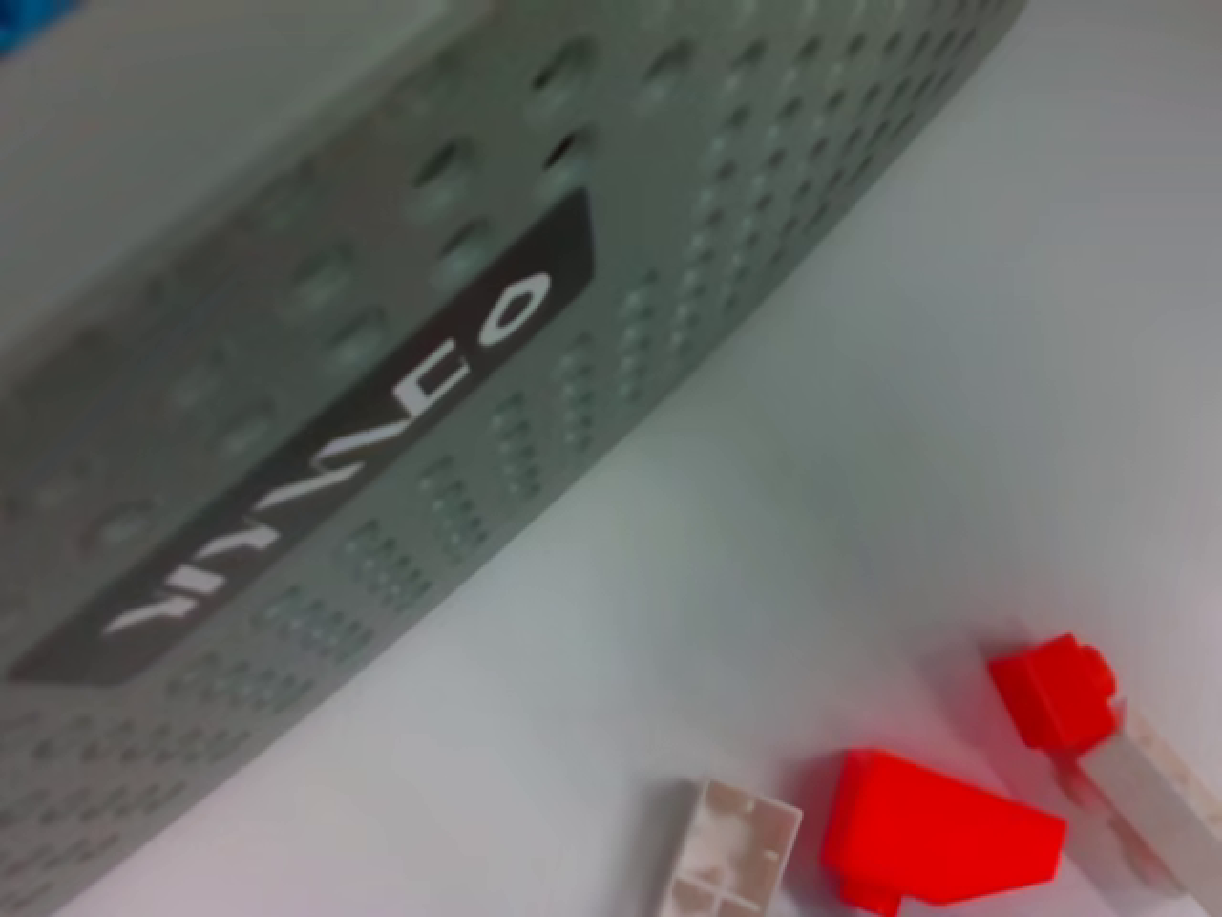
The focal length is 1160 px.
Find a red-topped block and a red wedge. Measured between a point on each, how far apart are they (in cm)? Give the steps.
Red-topped block: pixel (1098, 734), depth ≈ 17.9 cm
Red wedge: pixel (936, 841), depth ≈ 17.6 cm
Offset across the image ≈ 3.0 cm
Depth offset = 17.9 - 17.6 = 0.3 cm
Total distance = sqrt(offset across the image^2 + depth offset^2) = sqrt(3.0^2 + 0.3^2) = 3.0 cm
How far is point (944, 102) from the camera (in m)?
0.196
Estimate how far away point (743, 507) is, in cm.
20.0
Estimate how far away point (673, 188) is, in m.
0.109
